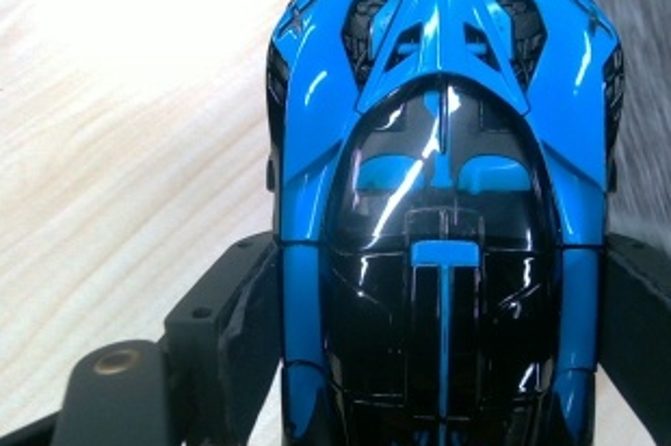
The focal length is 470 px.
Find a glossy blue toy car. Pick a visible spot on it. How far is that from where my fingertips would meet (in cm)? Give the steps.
Where the fingertips would meet: at (428, 263), depth ~ 11.4 cm
Glossy blue toy car: at (446, 74), depth ~ 8.0 cm
Ahead = object depth - fingertip depth = 8.0 - 11.4 = -3.4 cm
Right of the fingertips ~ 0.0 cm
Down from the fingertips ~ -3.4 cm
Straight-line distance = sqrt(ahead**2 + right**2 + down**2) = sqrt((-3.4)**2 + 0.0**2 + (-3.4)**2) = 4.8 cm
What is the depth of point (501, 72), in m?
0.08
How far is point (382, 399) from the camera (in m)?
0.07
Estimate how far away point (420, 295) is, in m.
0.07
